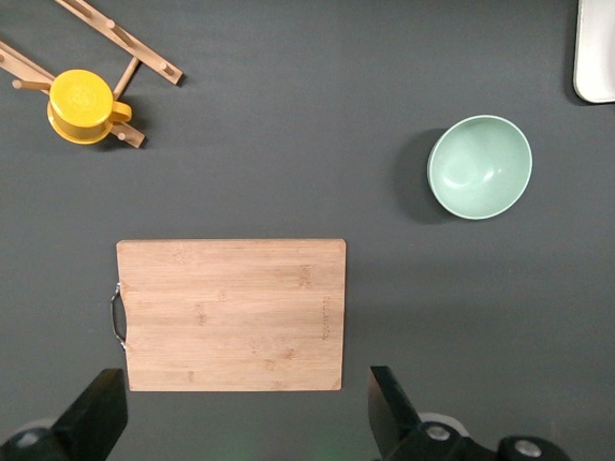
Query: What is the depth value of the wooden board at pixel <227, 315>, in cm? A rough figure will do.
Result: Somewhere near 62 centimeters.
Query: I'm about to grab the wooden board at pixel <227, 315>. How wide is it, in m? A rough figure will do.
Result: About 0.33 meters across.
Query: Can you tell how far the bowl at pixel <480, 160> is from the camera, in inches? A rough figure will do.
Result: Maybe 23 inches.
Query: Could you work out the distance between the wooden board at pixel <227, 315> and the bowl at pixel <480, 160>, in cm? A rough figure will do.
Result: It's about 43 centimeters.
